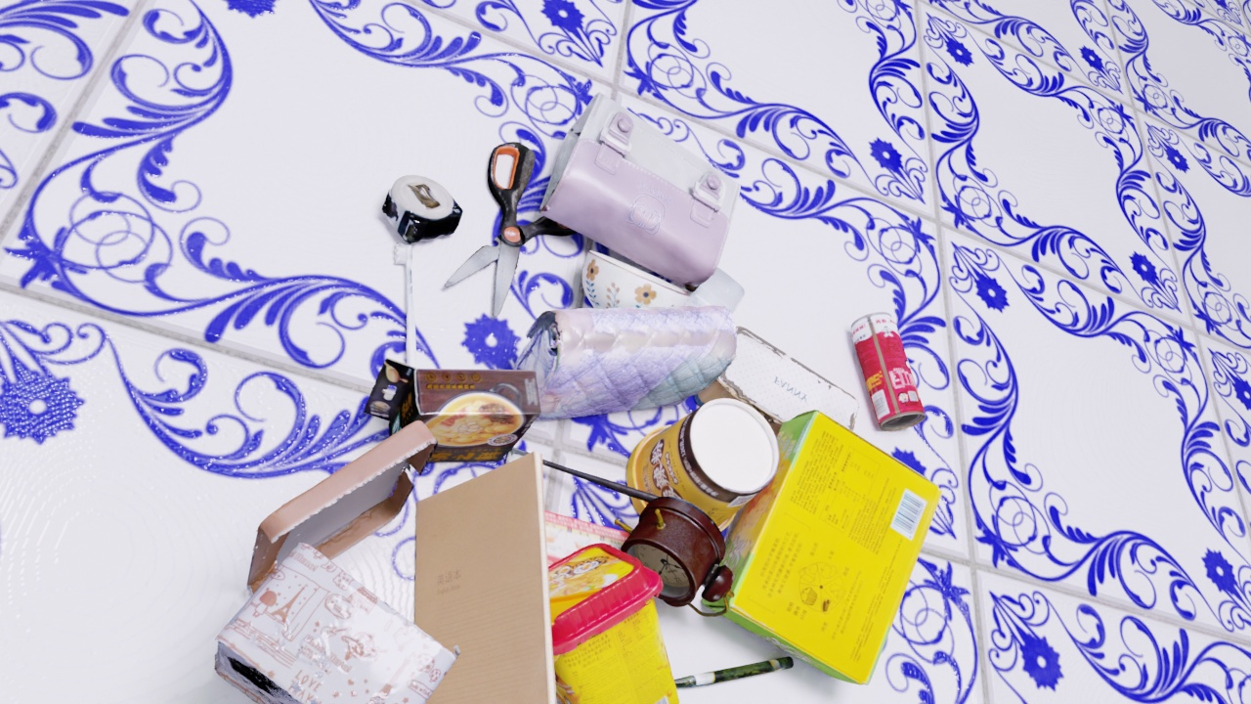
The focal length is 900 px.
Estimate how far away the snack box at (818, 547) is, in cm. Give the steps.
Opposite edges: (881, 449), (778, 646)
Real size parallel to the image plane ~ 21.3 cm
Apparent size = sqrt((881 - 778)**2 + (646 - 449)**2) = 222 px
Distance from the camera = focal length * real size / apparent size = 900 * 21.3 / 222 = 86.4 cm
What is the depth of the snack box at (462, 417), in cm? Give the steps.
Opposite edges: (366, 402), (539, 416)
Real size parallel to the image plane ~ 14.8 cm
Apparent size = sqrt((539 - 366)**2 + (416 - 402)**2) = 174 px
Distance from the camera = focal length * real size / apparent size = 900 * 14.8 / 174 = 76.6 cm
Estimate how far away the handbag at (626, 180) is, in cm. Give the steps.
Opposite edges: (559, 148), (726, 238)
Real size parallel to the image plane ~ 20.6 cm
Apparent size = sqrt((726 - 559)**2 + (238 - 148)**2) = 190 px
Distance from the camera = focal length * real size / apparent size = 900 * 20.6 / 190 = 97.6 cm
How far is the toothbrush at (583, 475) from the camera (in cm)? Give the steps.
Opposite edges: (511, 450), (654, 500)
Real size parallel to the image plane ~ 13.8 cm
Apparent size = sqrt((654 - 511)**2 + (500 - 450)**2) = 151 px
Distance from the camera = focal length * real size / apparent size = 900 * 13.8 / 151 = 82.3 cm
